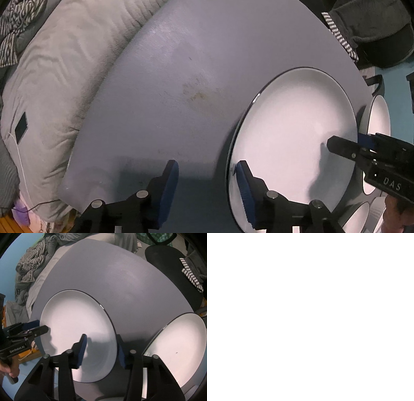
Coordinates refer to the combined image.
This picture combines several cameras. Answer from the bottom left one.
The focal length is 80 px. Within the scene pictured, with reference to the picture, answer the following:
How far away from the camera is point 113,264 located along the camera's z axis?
0.121m

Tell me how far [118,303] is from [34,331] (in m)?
0.164

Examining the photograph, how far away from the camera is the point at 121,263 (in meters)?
0.116

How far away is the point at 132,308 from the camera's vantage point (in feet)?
0.376

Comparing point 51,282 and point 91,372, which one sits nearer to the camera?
point 91,372

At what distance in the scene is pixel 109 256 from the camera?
12.3 cm

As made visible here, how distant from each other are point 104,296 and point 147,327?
0.086 metres

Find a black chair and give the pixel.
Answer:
[168, 256]

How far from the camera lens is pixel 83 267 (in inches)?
5.49

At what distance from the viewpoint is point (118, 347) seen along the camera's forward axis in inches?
3.78

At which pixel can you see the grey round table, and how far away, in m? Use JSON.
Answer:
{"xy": [123, 278], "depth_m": 0.117}

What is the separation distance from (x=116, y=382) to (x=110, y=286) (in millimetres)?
188

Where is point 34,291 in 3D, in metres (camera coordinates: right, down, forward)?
(-0.742, -0.294, 0.636)

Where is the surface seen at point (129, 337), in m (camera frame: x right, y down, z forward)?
(0.046, 0.031, 0.116)

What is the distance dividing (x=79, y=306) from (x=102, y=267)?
0.277 ft

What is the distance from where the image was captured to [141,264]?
105 mm

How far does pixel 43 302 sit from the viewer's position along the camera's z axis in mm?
181

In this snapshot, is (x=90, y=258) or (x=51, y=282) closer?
(x=90, y=258)

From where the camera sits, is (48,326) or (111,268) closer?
(111,268)
